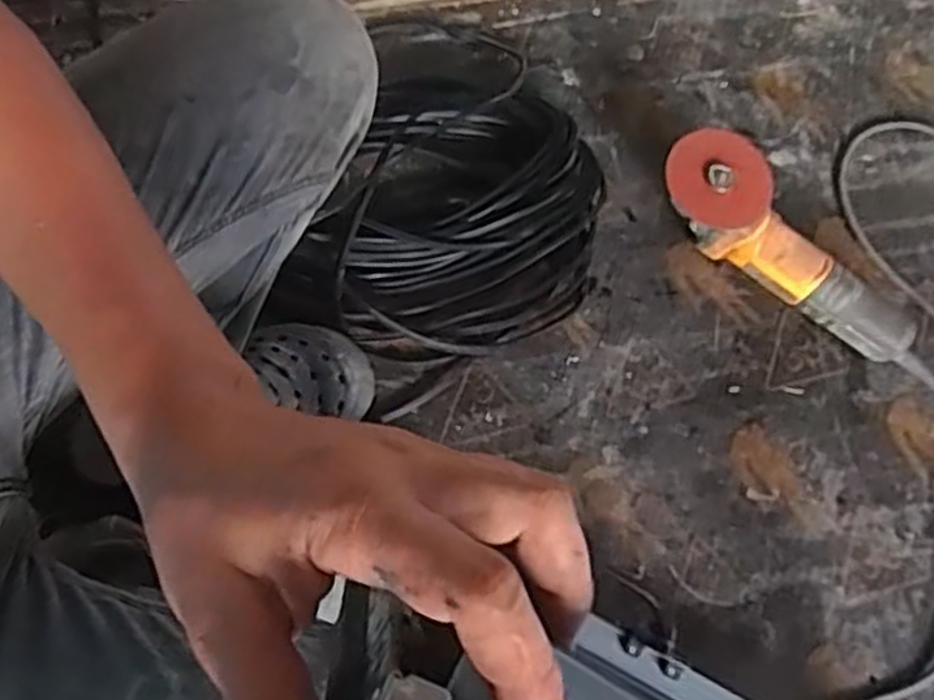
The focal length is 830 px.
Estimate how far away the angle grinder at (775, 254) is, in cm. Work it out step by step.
Opposite edges: (704, 128), (932, 386)
Actual span: about 35.1 cm
Span in the image = sqrt((932 - 704)^2 + (386 - 128)^2) = 344 px
Distance = focal length * actual span / span in the image = 830 * 35.1 / 344 = 84.7 cm
